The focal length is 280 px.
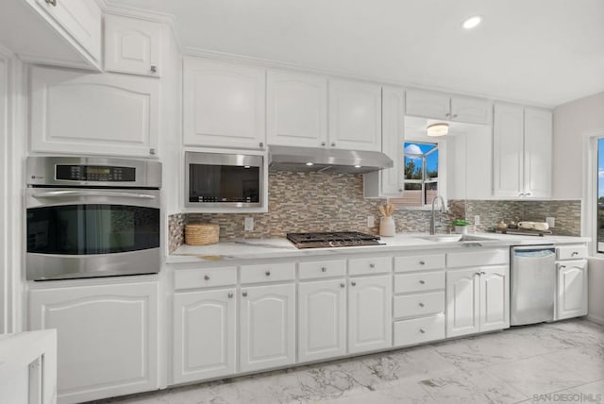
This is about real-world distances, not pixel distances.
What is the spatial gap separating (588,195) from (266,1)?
3753mm

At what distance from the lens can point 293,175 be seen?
2695 millimetres

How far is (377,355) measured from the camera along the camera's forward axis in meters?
2.28

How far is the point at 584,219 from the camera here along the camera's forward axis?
9.98ft

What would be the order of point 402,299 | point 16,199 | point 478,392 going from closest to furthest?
point 16,199 < point 478,392 < point 402,299

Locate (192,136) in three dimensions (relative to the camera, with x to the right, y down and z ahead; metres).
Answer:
(-0.82, -0.49, 2.06)

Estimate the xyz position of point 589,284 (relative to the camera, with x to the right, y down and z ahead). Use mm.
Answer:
(3094, 889, 2980)

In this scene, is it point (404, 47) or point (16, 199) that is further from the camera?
point (404, 47)

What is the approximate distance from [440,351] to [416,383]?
22.0 inches

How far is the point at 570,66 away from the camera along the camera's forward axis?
2303mm

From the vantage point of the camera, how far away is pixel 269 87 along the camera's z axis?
2244mm

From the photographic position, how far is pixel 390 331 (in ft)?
7.36

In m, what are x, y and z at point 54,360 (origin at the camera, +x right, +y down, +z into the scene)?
(-0.91, 0.58, 1.02)

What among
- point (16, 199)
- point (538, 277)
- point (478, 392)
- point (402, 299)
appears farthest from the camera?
point (538, 277)

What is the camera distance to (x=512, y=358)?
226 centimetres

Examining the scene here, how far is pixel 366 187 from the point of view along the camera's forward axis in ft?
9.27

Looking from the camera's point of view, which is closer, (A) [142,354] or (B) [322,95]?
(A) [142,354]

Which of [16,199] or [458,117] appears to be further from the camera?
[458,117]

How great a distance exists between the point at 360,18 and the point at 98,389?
275 cm

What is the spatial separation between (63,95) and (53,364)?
1.41m

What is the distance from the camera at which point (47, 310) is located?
1557mm

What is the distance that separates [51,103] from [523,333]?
4.15 meters

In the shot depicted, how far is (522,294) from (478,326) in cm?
59
